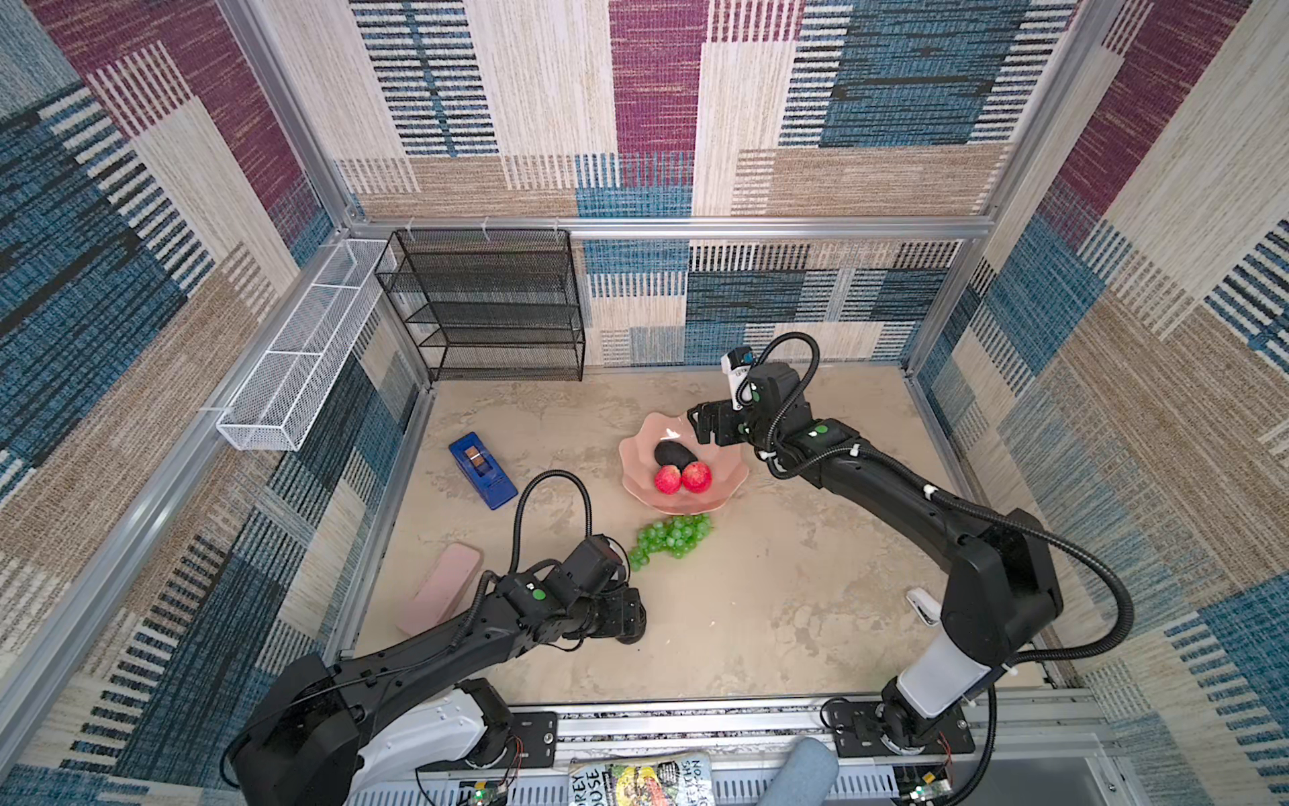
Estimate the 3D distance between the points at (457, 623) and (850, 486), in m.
0.456
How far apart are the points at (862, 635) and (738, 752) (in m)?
0.276
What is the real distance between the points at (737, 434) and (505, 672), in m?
0.527
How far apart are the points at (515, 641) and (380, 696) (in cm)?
14.1
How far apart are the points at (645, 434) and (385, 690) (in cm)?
67.6
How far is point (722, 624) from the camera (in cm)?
85.7
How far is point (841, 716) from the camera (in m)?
0.763
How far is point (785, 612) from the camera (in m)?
0.868
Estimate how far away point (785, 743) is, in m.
0.757
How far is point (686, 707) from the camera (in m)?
0.790
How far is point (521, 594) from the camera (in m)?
0.591
